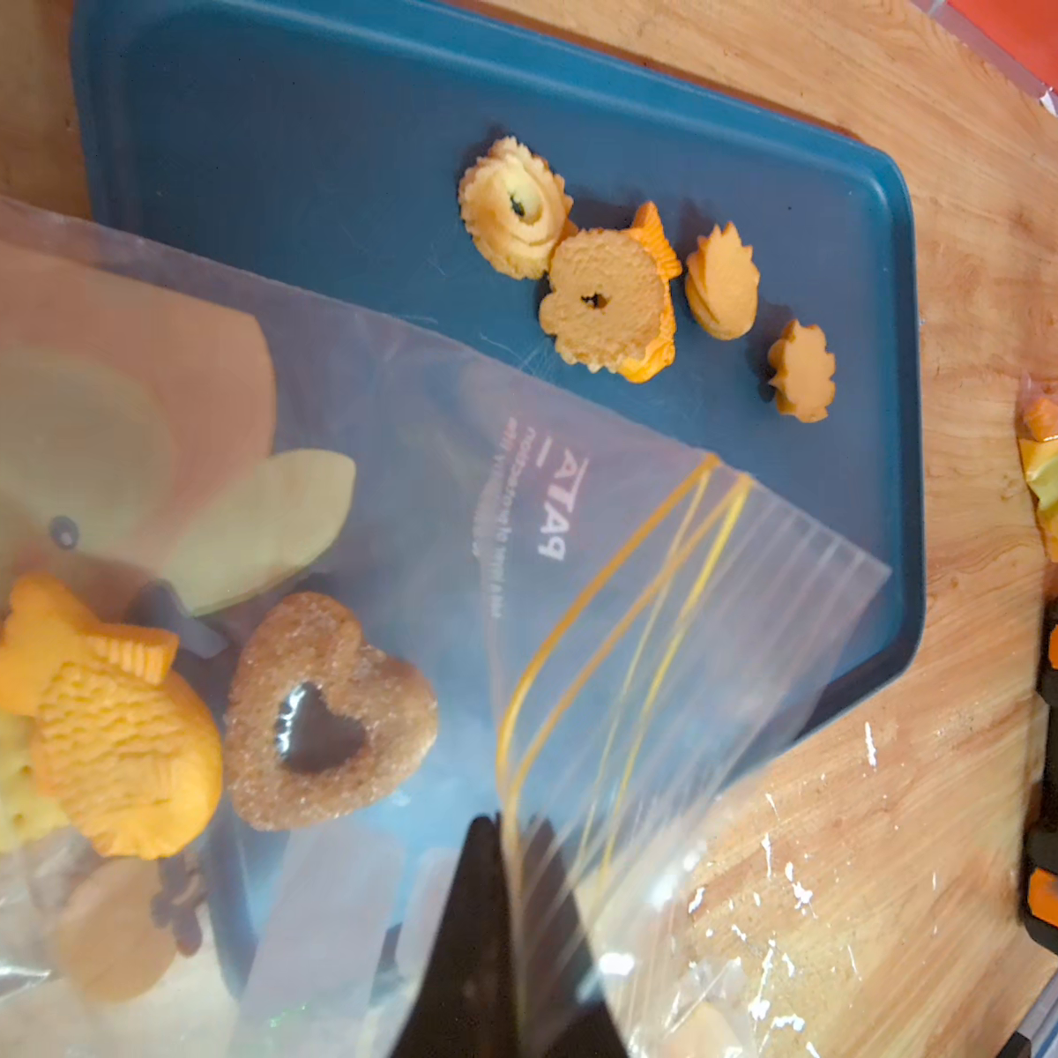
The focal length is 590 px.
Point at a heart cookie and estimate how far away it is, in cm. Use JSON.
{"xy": [311, 666], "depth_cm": 15.7}
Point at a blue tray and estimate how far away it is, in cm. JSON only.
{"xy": [282, 130], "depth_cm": 15.9}
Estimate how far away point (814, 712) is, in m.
0.31
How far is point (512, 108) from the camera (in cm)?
19.9
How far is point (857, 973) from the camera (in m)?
0.35
